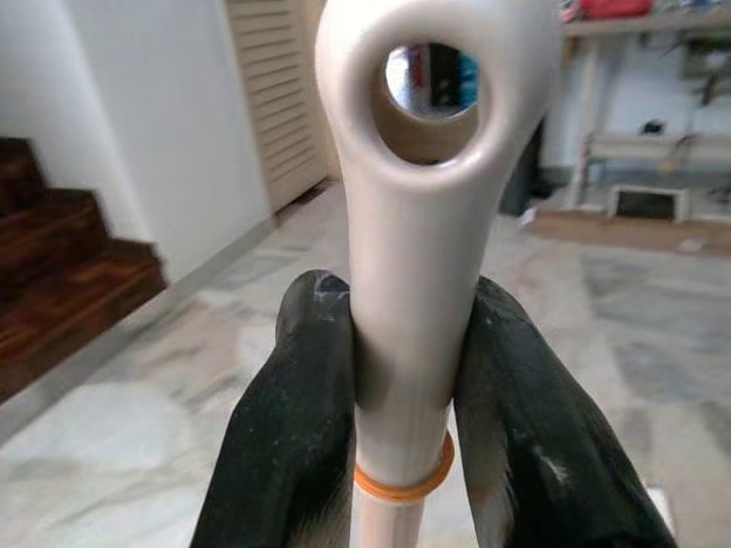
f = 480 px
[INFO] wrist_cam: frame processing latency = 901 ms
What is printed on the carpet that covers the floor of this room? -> The floor is not carpeted; it has a pale, marble-like surface with grey markings.
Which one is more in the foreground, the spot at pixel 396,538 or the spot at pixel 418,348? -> The spot at pixel 418,348 is nearer the lens.
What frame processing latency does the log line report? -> The log line reports a frame processing latency of 901 ms.
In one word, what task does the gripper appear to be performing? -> Grasping
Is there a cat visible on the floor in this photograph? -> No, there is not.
